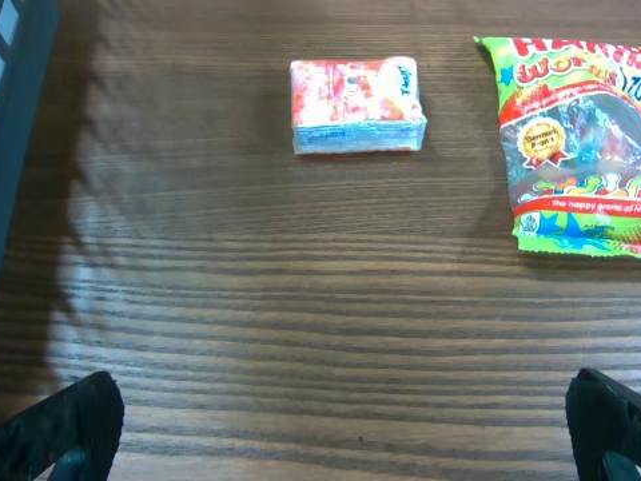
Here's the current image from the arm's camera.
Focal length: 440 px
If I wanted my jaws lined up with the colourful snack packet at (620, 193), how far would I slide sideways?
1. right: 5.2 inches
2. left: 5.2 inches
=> 1.
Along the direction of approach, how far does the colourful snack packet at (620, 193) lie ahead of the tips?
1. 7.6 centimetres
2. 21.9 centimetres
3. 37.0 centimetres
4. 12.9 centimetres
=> 4.
